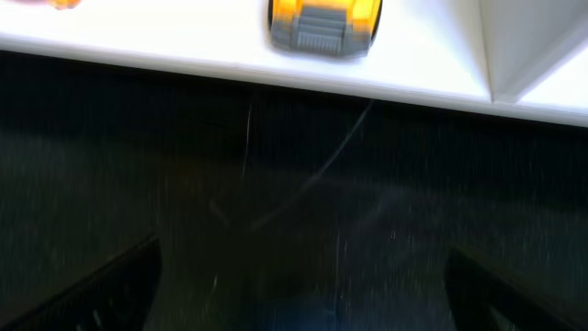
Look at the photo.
Distance from the end of the fingers to the yellow toy truck at pixel x=325, y=27, please.
A. 4.8 inches
B. 3.4 inches
A
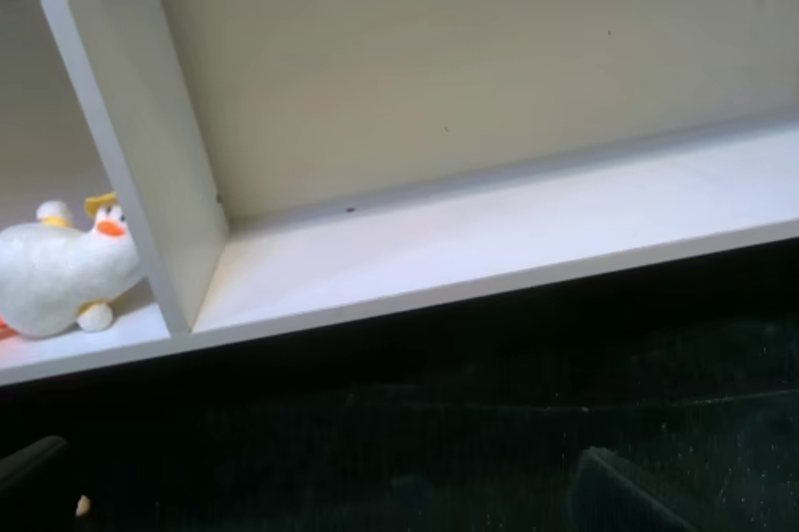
Distance from the end of the fingers to the white divider at pixel x=113, y=37, please.
A. 11.0 inches
B. 5.1 inches
A
